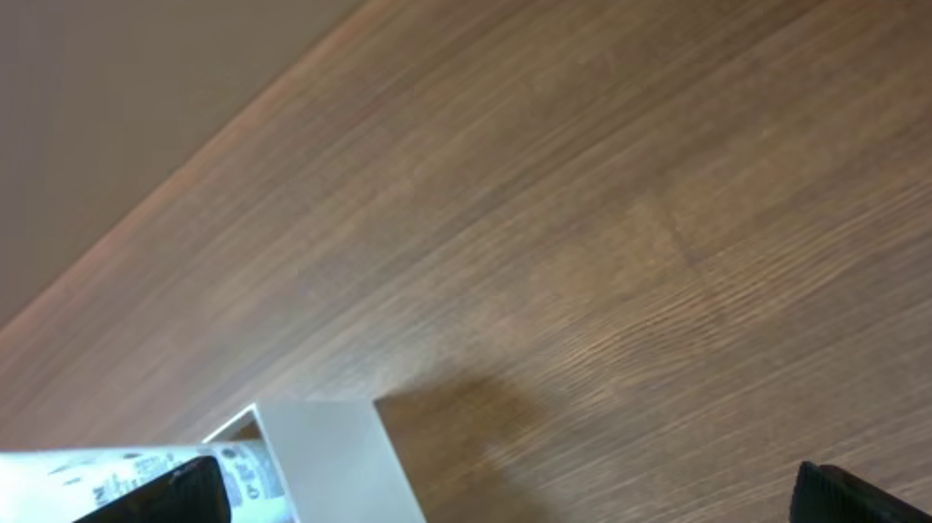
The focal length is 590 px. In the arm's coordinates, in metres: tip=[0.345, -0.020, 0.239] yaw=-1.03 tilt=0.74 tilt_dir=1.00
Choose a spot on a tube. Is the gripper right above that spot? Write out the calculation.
Tube: at (31, 491)
Going straight down, the gripper lands at: (702, 429)
Gap right in the picture ≈ -0.243 m
Gap up in the picture ≈ -0.022 m
Picture right, in the arm's axes = (cos(yaw), sin(yaw)) = (cos(-1.03), sin(-1.03)) = (0.515, -0.857)
Picture up, in the arm's axes = (-sin(yaw), cos(yaw)) = (0.857, 0.515)
Move = gap right × picture right + gap up × picture up = -0.243 × (0.515, -0.857) + (-0.022) × (0.857, 0.515) = (-0.144, 0.197) m
Goal = tip + move = (0.345, -0.020) + (-0.144, 0.197) = (0.201, 0.177) m
Distance to move = √((-0.144)² + 0.197²) = 0.244 m
Lined up (within 0.02 m)? 0.244 ≥ 0.02, so no
